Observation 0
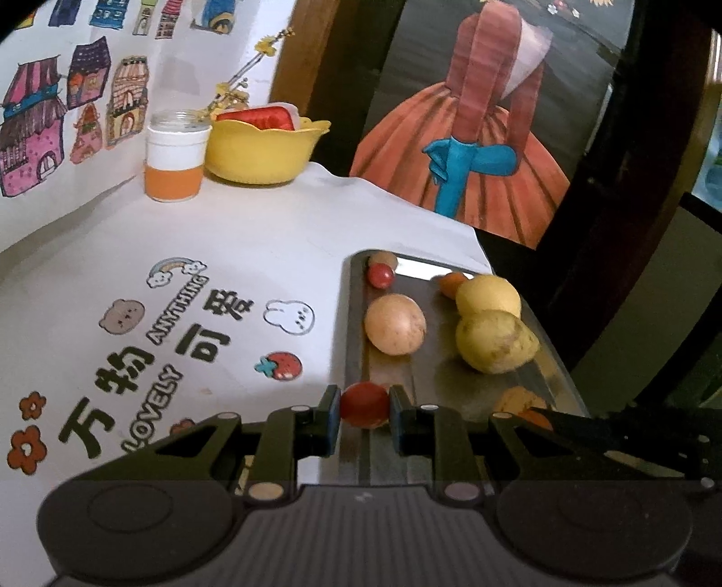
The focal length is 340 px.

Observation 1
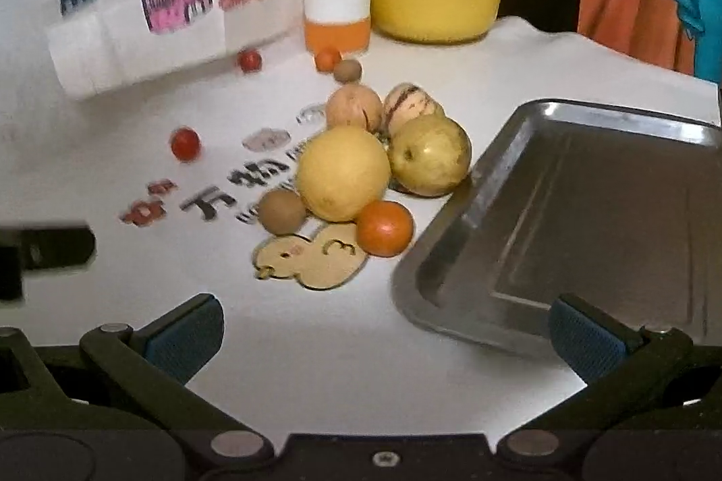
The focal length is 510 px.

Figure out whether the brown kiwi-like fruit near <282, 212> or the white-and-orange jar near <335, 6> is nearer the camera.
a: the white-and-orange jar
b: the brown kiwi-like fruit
b
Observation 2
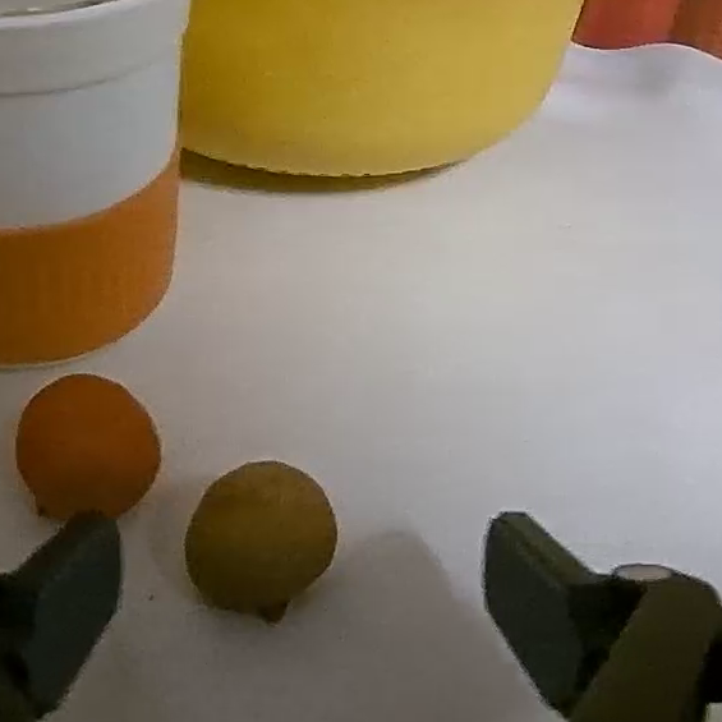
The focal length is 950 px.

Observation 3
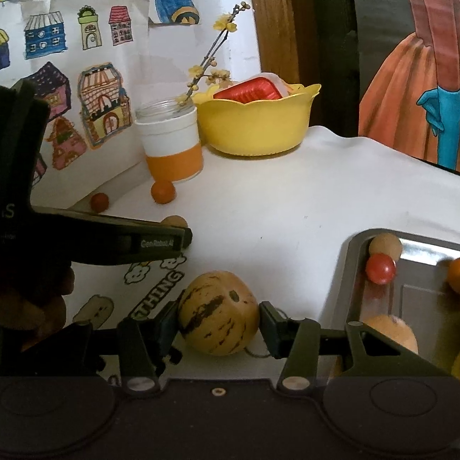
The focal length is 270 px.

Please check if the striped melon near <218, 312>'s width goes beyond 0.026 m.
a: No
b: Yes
b
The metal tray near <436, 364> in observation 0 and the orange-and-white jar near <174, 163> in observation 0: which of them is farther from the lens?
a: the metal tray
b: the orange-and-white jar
b
